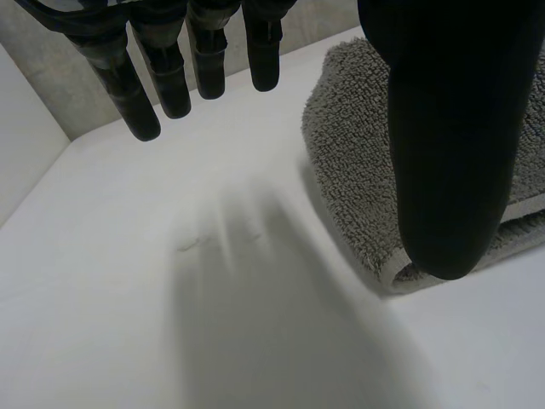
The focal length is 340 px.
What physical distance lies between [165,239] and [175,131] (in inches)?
11.28

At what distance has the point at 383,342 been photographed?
6.15 inches

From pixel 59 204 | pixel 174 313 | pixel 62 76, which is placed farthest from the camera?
pixel 62 76

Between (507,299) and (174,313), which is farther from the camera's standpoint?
(174,313)

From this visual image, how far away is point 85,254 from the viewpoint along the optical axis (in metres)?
0.299

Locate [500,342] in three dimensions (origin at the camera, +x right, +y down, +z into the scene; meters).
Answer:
(0.099, 0.059, 0.144)

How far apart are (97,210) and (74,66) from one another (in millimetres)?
447

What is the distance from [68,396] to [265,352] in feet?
0.380

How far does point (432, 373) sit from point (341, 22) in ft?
2.507

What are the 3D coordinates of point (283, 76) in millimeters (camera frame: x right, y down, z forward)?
(18, -226, 575)

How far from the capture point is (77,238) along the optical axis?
1.084 feet

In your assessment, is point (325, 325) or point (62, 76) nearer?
point (325, 325)

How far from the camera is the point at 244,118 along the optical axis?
1.472ft

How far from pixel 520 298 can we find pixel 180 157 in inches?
14.21

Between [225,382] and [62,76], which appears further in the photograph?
[62,76]

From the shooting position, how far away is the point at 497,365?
0.138 metres

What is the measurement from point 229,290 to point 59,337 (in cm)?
12.4

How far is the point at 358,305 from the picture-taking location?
6.84 inches

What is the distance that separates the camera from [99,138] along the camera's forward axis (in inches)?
25.38

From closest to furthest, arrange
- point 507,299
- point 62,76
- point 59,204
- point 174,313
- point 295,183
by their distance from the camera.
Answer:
point 507,299 < point 174,313 < point 295,183 < point 59,204 < point 62,76

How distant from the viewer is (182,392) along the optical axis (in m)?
0.165

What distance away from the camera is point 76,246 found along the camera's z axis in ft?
1.037

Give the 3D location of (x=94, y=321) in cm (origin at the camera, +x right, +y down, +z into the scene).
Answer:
(-12.1, 7.8, 22.5)
